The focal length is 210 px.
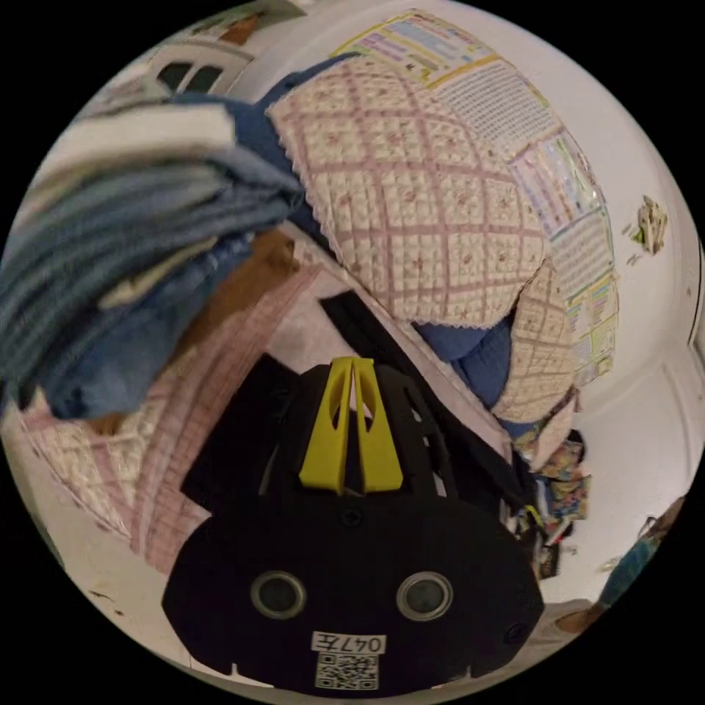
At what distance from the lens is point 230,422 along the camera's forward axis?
251mm

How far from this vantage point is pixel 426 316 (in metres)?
0.72

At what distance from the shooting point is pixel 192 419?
22.1 cm

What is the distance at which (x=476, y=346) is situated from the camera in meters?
0.95

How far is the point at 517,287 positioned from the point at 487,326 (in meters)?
0.24

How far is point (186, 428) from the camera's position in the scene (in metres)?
0.21

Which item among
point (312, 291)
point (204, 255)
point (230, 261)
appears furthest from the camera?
point (312, 291)

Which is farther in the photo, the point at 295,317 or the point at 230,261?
the point at 295,317

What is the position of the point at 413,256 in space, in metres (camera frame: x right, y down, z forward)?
(0.188, -0.320, 0.595)

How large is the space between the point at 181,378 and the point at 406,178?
0.72 m

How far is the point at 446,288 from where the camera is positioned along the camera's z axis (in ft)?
2.17

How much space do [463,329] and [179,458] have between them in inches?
36.58

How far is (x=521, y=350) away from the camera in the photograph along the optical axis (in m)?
0.89

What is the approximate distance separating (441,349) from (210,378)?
86.8 cm

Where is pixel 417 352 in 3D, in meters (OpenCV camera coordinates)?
(0.239, -0.021, 0.761)

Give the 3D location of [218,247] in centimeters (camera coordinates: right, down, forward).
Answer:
(-22.1, -18.1, 26.7)

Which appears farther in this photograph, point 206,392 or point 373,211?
point 373,211

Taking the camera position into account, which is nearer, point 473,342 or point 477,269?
point 477,269

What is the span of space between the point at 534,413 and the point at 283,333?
5.691 ft

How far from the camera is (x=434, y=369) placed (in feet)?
2.67

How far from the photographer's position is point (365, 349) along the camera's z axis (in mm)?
516

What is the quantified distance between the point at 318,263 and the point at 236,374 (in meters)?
0.43

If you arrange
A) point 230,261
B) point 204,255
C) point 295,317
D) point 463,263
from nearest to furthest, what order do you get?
point 204,255, point 230,261, point 295,317, point 463,263
